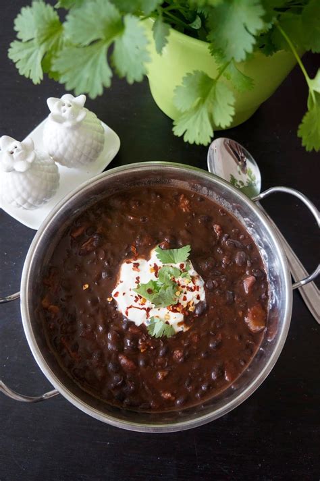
Please tell me the depth of the black bean soup as seen from the camera. Roughly is fine. Answer in a sentence.
The camera's distance to the black bean soup comes out to 568 mm.
Tell me which of the surface at (123, 147) and the pot rim sits nearer to the lens. Answer in a sentence.
Of the surface at (123, 147) and the pot rim, nearest the camera position is the pot rim.
is the surface at (181, 327) more distant from the lens than the surface at (80, 15)
Yes.
Is the cilantro sprig garnish at (166, 278) more than 300 mm from where the picture was taken?
Yes.
Depth reading at the spoon bowl? Roughly is fine. Answer in a sentence.
The camera's distance to the spoon bowl comes out to 620 mm.
how far between the spoon bowl at (234, 165) and the black bean soup at (129, 344)
Roughly is fine. Answer in a sentence.
distance from the spoon bowl at (234, 165) to the black bean soup at (129, 344) is roughly 176 mm
Quick one: depth of the surface at (283, 374)? Roughly is fine. Answer in a sentence.
The distance from the camera to the surface at (283, 374) is 609 mm.
